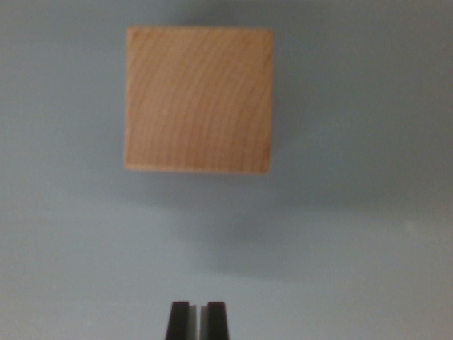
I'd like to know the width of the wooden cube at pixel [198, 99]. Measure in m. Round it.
About 0.04 m.

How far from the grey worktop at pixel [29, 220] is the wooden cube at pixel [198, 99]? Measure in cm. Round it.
About 9 cm.

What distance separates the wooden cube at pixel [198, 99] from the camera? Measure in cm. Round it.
About 15 cm.

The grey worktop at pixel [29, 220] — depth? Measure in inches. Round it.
About 7 in.

